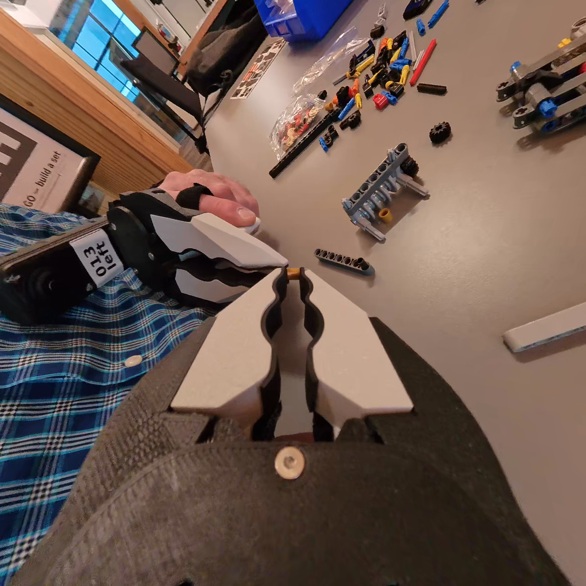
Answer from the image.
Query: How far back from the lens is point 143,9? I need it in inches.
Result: Roughly 184.3 inches from the viewpoint.
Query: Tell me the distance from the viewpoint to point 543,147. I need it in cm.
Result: About 13.5 centimetres from the camera.
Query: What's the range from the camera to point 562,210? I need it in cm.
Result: Roughly 11.9 centimetres from the viewpoint.
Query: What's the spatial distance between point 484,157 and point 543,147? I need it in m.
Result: Estimated: 0.026 metres.
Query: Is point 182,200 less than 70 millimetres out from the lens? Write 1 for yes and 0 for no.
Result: 0
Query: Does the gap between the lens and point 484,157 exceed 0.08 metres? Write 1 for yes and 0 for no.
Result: 1
